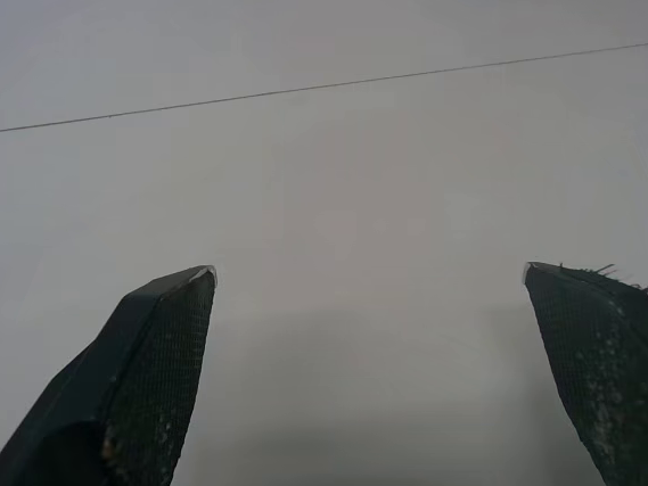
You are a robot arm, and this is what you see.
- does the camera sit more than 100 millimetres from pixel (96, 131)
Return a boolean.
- true
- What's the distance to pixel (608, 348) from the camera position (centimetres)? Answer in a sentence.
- The z-distance from the camera to pixel (608, 348) is 7.0 centimetres.
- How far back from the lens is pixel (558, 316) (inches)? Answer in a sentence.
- The distance from the camera to pixel (558, 316) is 3.3 inches.
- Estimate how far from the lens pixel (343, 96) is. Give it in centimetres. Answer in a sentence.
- Pixel (343, 96) sits 22.9 centimetres from the camera.
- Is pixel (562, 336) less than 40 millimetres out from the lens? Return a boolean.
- false
